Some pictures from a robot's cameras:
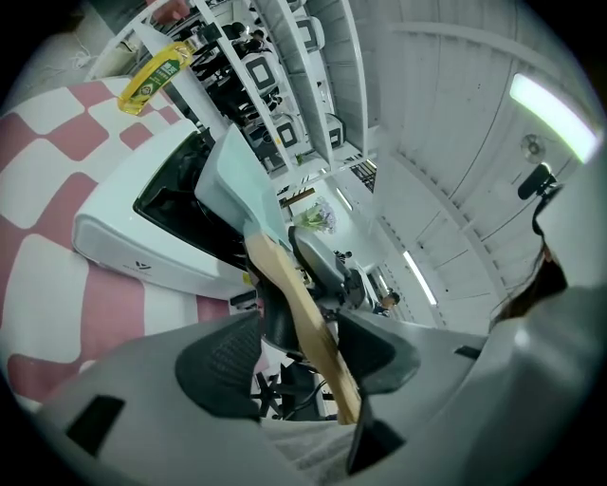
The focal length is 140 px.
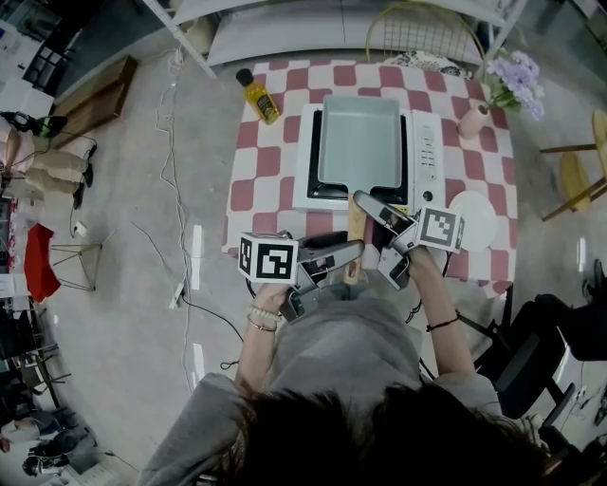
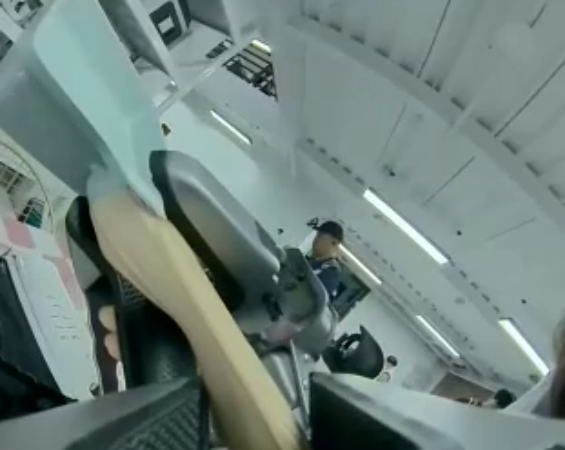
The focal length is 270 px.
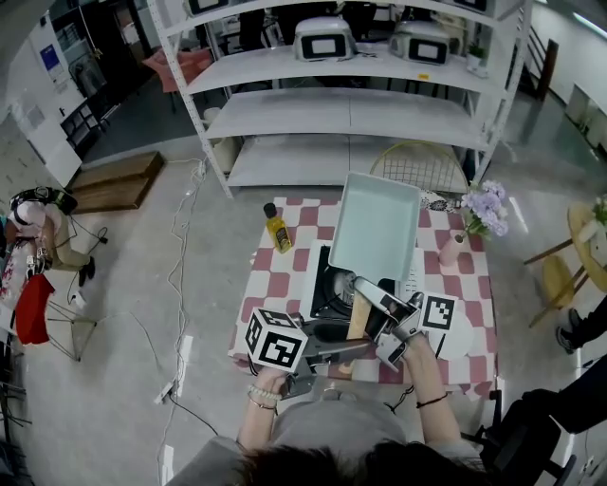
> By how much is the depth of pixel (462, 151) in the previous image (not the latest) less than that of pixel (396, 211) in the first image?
0.86 m
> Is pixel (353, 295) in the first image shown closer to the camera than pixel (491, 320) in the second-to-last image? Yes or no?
Yes
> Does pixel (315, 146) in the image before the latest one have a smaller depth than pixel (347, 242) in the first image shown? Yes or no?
Yes
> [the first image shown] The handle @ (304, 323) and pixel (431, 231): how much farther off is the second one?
Approx. 1.98 m
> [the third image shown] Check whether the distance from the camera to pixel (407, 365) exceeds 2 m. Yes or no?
Yes
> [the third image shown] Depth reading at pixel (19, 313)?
Approx. 0.21 m
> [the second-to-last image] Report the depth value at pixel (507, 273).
Approx. 2.69 m
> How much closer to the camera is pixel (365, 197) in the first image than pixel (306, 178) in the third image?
0.77 m
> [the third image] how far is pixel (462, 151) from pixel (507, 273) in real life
Approx. 1.66 m
